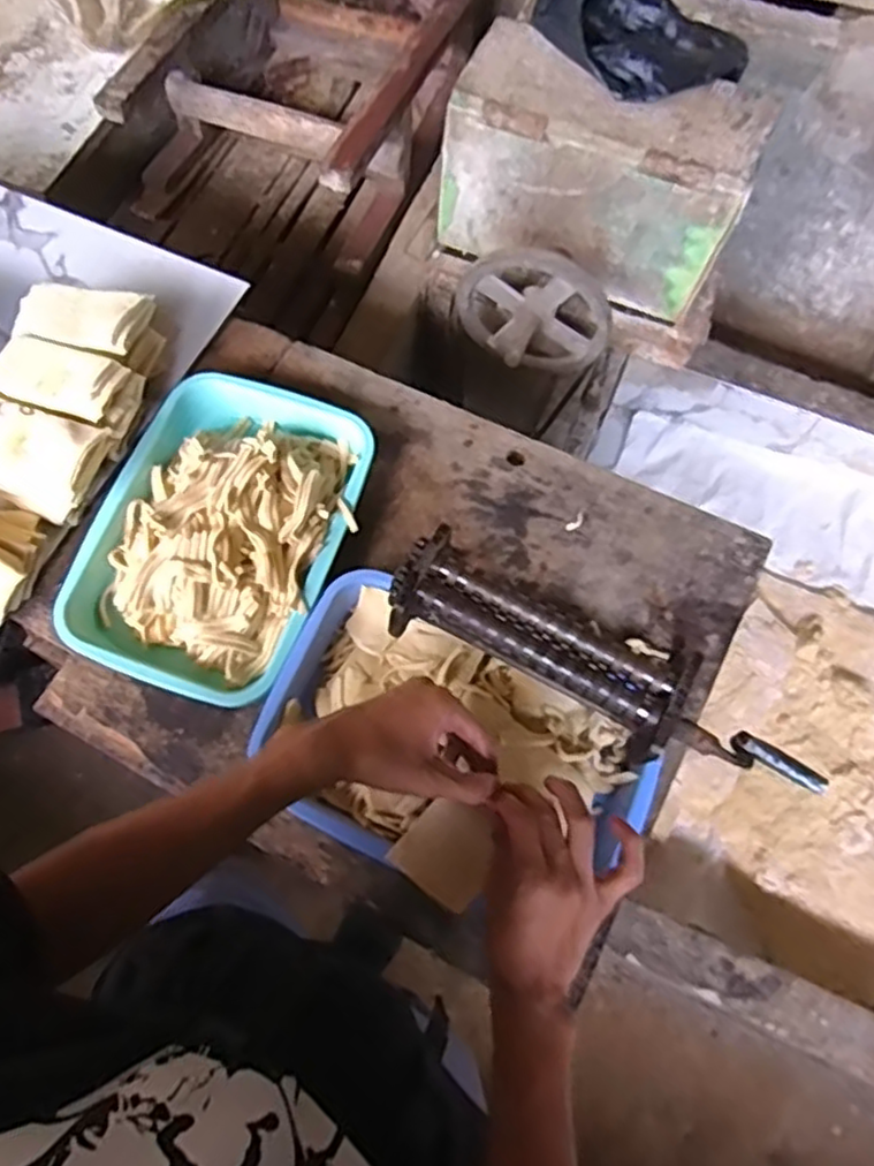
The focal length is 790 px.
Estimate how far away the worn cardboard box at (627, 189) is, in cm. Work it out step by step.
Endpoints: (446, 111), (743, 210)
True size ≈ 38.8 cm
Size in pixels = sqrt((743 - 446)^2 + (210 - 111)^2) = 313 px
Depth = focal length * true size / size in pixels = 790 * 38.8 / 313 = 97.9 cm
